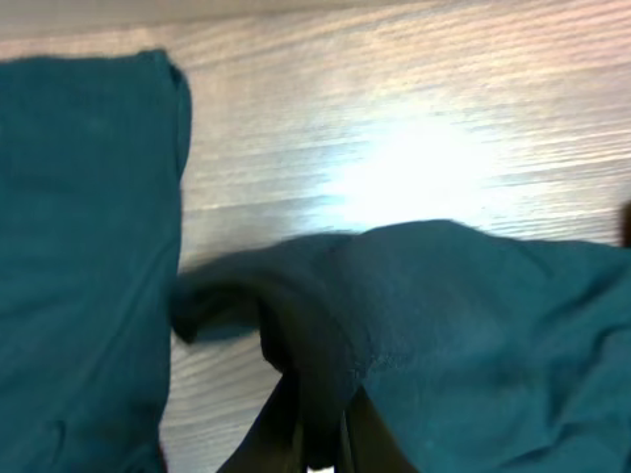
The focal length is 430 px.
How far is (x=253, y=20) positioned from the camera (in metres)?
0.36

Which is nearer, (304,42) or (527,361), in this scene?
(527,361)

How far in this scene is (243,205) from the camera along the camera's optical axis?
35.6 cm

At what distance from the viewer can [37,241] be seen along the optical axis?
1.112 feet

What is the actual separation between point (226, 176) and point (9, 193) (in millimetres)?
170

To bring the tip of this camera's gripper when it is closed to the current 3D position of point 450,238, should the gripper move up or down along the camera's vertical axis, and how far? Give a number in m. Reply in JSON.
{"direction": "up", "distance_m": 0.032}

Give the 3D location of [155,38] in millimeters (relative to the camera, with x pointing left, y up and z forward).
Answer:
(135, 168, 364)

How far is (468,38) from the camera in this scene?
1.208ft

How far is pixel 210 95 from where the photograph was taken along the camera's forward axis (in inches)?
14.31

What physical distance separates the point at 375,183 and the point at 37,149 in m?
0.27

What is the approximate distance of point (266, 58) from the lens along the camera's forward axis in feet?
1.20

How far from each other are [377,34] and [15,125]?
309 mm

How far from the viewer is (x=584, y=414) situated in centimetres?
33.8

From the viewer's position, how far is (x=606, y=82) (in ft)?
1.20

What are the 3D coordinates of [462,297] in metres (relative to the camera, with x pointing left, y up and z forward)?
(-0.119, -0.049, 0.342)

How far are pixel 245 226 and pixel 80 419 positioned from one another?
19.4cm

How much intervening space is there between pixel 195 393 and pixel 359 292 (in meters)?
0.15

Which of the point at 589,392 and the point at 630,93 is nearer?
the point at 589,392

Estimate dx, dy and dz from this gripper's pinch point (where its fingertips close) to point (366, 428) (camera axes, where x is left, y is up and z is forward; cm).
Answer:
(-0.7, 0.4, -2.9)

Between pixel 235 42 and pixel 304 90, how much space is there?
0.237 feet

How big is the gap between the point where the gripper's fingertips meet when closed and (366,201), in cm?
27.1

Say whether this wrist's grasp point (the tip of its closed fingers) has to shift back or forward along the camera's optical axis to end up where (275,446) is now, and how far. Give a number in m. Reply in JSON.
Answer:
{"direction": "back", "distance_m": 0.034}

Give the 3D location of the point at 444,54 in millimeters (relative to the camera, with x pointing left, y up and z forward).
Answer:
(-112, 158, 367)

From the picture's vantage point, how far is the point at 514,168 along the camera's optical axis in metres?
0.36

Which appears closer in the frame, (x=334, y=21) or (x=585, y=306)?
(x=585, y=306)
